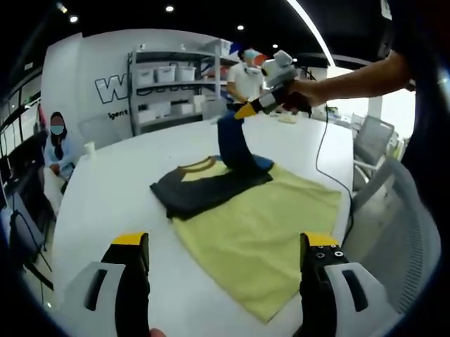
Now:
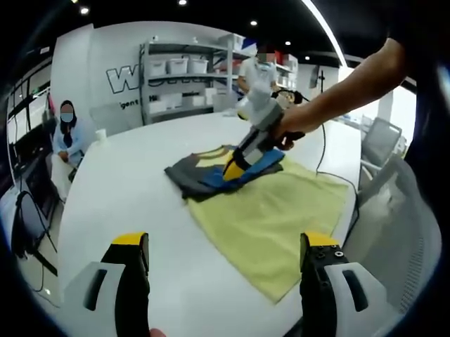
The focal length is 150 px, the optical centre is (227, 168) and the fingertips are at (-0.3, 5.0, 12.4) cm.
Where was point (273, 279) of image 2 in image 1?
[264, 299]
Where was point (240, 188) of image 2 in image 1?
[227, 203]
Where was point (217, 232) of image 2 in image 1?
[204, 253]
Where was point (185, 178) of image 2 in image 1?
[170, 195]
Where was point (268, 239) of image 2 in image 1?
[258, 257]
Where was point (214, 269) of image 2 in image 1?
[203, 291]
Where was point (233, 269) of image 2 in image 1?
[223, 293]
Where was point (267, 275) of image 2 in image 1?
[257, 297]
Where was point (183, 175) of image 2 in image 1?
[169, 192]
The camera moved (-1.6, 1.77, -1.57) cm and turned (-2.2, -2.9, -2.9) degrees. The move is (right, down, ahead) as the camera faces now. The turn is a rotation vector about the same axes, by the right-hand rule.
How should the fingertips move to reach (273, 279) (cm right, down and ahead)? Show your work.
In image 1: (264, 299)
Lens distortion: too large to triangulate
Depth ~ 15.3 cm
Right of the camera ~ 6.2 cm
Down from the camera ~ 14.9 cm
Offset = (right, down, depth) - fingertips = (6.2, 14.9, 15.3) - (-0.3, 5.0, 12.4) = (6.5, 9.9, 2.9) cm
Between the fingers? no
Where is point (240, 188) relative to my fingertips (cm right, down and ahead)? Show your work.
In image 1: (227, 203)
Lens distortion: small
With the camera's turn undone = (227, 203) rotated by (2.2, 2.9, 2.9) degrees = (233, 197)
Parallax in y = 197 - 188 = 9 px, too small to triangulate
Depth ~ 33.0 cm
Right of the camera ~ 2.7 cm
Down from the camera ~ 4.5 cm
Offset = (right, down, depth) - fingertips = (2.7, 4.5, 33.0) - (-0.3, 5.0, 12.4) = (3.0, -0.5, 20.6) cm
Between the fingers? no
